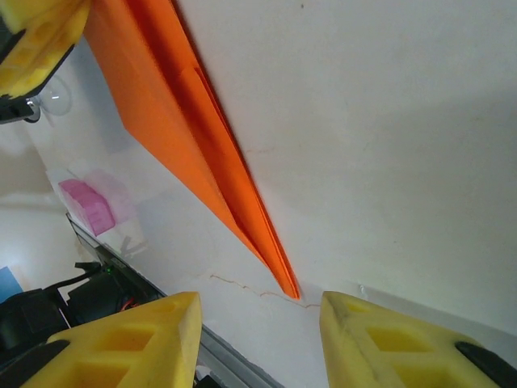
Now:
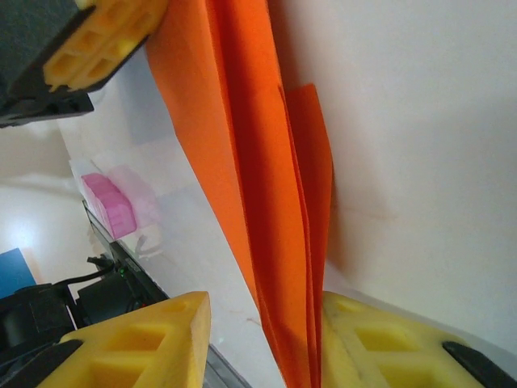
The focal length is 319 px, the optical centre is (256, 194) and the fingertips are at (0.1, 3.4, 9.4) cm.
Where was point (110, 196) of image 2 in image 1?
[86, 197]
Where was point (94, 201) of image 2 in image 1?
[73, 204]
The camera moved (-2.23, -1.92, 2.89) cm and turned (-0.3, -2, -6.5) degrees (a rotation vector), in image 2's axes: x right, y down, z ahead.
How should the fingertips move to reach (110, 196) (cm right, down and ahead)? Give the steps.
Match in image 1: (86, 197)
Lens distortion: small
With the camera's turn undone = (86, 197) rotated by (0.3, 2, 6.5) degrees = (101, 177)
Parallax in y = 177 - 196 = -19 px
Pixels from centre = 177 - 194 = -17 px
Depth = (focal length · move down - pixels from centre · move ahead) / parallax = (319 · (-1.92) - (-17) · 2.89) / (-19) = (-612.48 - (-49.13)) / (-19) = -563.35 / (-19) = 29.7 cm
Right of the camera ≈ -13.7 cm
Down from the camera ≈ 0.3 cm
Offset = (right, down, depth) - fingertips = (-13.7, 0.3, 29.7) - (0.1, 3.4, 9.4) = (-13.8, -3.1, 20.3) cm
Between the fingers? no
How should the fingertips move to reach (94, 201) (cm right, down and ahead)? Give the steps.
Match in image 1: (73, 204)
Lens distortion: small
With the camera's turn undone = (73, 204) rotated by (0.3, 2, 6.5) degrees = (88, 182)
Parallax in y = 182 - 201 = -19 px
Pixels from centre = 182 - 194 = -12 px
Depth = (focal length · move down - pixels from centre · move ahead) / parallax = (319 · (-1.92) - (-12) · 2.89) / (-19) = (-612.48 - (-34.68)) / (-19) = -577.8 / (-19) = 30.4 cm
Right of the camera ≈ -15.6 cm
Down from the camera ≈ 0.7 cm
Offset = (right, down, depth) - fingertips = (-15.6, 0.7, 30.4) - (0.1, 3.4, 9.4) = (-15.7, -2.7, 21.0) cm
Between the fingers? no
